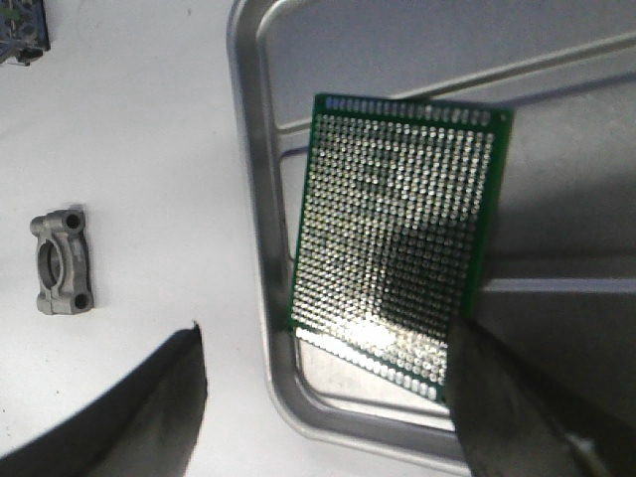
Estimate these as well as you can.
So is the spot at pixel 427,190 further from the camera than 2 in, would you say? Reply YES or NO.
YES
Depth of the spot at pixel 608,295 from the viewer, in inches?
4.2 in
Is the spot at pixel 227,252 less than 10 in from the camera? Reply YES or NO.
YES
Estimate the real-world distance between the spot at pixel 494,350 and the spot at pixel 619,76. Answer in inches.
2.5 in
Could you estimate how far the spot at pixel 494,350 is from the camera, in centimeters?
9.5 cm
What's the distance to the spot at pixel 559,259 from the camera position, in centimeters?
11.3 cm
